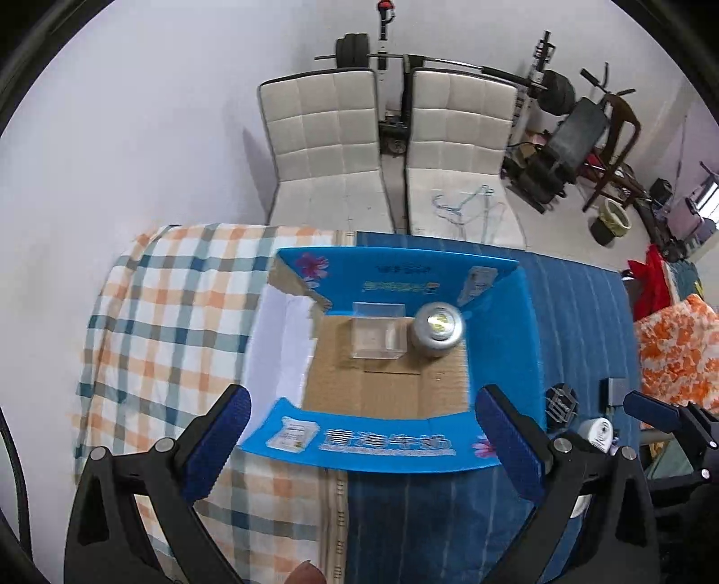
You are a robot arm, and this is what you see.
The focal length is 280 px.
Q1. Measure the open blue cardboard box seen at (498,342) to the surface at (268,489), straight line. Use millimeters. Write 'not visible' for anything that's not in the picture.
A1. The open blue cardboard box seen at (498,342) and the surface at (268,489) are 389 mm apart.

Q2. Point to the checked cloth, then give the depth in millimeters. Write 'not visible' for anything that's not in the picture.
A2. (171,315), 430 mm

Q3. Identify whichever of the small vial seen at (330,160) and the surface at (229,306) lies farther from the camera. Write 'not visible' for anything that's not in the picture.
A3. not visible

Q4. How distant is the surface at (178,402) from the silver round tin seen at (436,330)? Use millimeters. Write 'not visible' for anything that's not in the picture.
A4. In the real scene, the silver round tin seen at (436,330) and the surface at (178,402) are separated by 429 mm, point to point.

